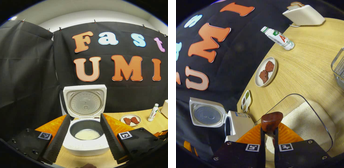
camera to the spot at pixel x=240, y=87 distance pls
approximately 90.7 cm
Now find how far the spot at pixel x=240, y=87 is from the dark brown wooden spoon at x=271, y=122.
approximately 84.9 cm
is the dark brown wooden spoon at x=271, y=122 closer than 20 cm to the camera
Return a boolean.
true
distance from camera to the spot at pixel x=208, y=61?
approximately 59.3 cm
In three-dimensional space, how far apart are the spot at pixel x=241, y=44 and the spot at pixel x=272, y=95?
approximately 52.8 cm
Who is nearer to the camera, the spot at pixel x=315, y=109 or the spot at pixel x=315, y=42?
the spot at pixel x=315, y=109
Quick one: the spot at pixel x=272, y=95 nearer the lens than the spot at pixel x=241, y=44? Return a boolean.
true
